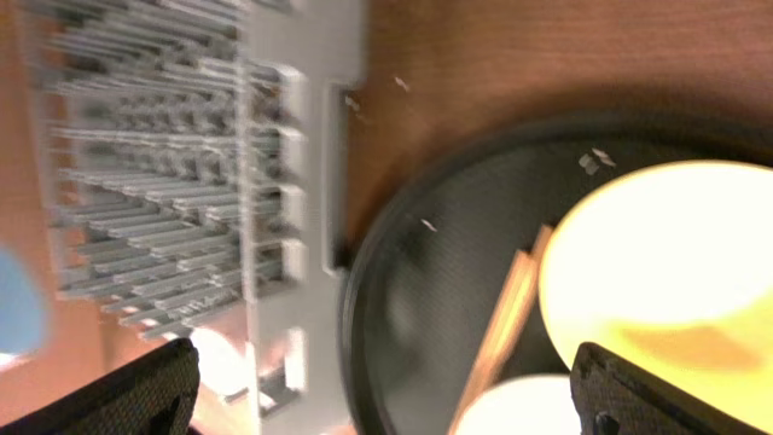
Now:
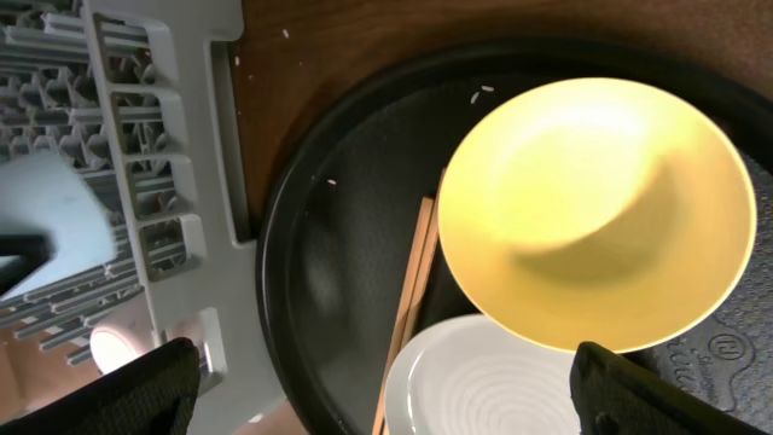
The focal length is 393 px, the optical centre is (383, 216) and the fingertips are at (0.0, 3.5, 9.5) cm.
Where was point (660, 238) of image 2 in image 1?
out of view
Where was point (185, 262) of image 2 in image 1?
[281, 282]
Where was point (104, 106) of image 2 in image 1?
[240, 140]
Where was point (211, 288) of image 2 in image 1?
[302, 309]
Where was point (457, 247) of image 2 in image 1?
[557, 306]
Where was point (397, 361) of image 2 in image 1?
[472, 410]
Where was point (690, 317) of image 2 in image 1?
out of view
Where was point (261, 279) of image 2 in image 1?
[344, 308]
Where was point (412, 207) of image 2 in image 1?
[505, 257]
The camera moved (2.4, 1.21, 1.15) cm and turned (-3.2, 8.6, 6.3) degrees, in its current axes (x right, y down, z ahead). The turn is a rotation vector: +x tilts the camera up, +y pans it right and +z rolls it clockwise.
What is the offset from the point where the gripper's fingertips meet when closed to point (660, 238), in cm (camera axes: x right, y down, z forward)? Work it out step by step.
Same point in image 1: out of view, so can't triangulate
Depth ≈ 18.6 cm
Right of the camera ≈ 13.3 cm
Down from the camera ≈ 1.1 cm
Offset = (right, down, depth) - fingertips = (13.3, 1.1, 18.6) - (0.0, 3.5, 9.5) = (13.3, -2.4, 9.1) cm
Is that point where the fingertips would close? no
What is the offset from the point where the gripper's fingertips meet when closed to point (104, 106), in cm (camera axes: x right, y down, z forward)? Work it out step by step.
Same point in image 1: (240, 140)
Lens distortion: small
Without the rotation = (240, 140) rotated by (3.2, -8.6, -6.3) degrees = (157, 132)
Shift in x = 157 - 104 = 53 px
Pixels from centre = 157 - 383 = -226 px
Depth = (focal length × move right - pixels from centre × move ahead) / shift = (393 × 2.4 - (-226) × 1.15) / 53 = (943.2 - (-259.9)) / 53 = 1203.1 / 53 = 22.7 cm
Right of the camera ≈ -16.3 cm
Down from the camera ≈ -6.4 cm
Offset = (right, down, depth) - fingertips = (-16.3, -6.4, 22.7) - (0.0, 3.5, 9.5) = (-16.3, -9.9, 13.2) cm
Is that point where the fingertips would close? no
